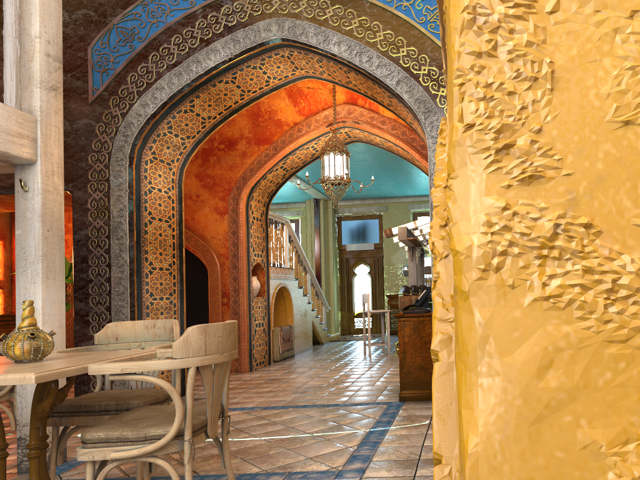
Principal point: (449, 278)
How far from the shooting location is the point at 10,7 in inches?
161

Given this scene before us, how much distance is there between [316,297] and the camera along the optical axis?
14357 mm

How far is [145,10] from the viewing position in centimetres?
648

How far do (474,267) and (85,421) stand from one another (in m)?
3.90

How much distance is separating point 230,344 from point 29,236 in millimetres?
2623

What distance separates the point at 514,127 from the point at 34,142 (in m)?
5.17

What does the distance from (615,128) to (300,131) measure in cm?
987

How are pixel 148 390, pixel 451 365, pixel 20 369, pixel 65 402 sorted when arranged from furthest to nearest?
pixel 148 390, pixel 65 402, pixel 20 369, pixel 451 365

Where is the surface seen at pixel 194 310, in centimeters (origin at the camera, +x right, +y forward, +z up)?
(-498, 1045, -64)

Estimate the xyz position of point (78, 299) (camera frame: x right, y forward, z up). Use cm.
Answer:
(-446, 643, -26)

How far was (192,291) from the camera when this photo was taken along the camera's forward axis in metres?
10.5

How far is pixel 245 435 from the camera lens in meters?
5.08

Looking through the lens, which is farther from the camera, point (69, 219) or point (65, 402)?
point (69, 219)

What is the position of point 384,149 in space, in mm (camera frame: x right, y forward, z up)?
(-1321, 10676, 2576)

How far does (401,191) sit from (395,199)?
3.09 ft

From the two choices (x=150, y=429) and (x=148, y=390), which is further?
(x=148, y=390)

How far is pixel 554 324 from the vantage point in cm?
45

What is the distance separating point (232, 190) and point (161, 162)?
2.64 meters

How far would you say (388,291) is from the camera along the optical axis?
17.3 meters

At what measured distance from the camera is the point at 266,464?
13.6 feet

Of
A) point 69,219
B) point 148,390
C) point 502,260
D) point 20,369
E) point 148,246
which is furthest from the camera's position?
point 69,219

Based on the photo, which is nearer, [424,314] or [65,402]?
[65,402]

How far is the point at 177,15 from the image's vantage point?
6.46 meters
